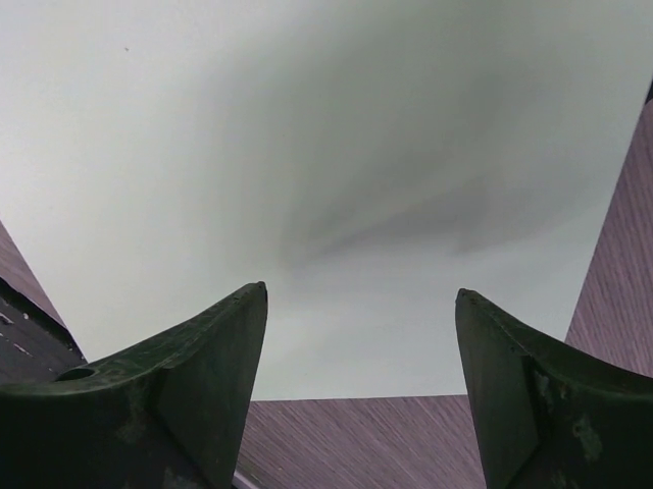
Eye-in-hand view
Operator: The spot at (333, 447) from the spot at (417, 290), distance in cm?
Robot: 12.2
Operator: Tell me the distance from the viewpoint to the spot at (417, 290). Measure in cm.
Robot: 17.8
Operator: How far off is the spot at (415, 256) from whoever took this picture in cm?
Robot: 16.8
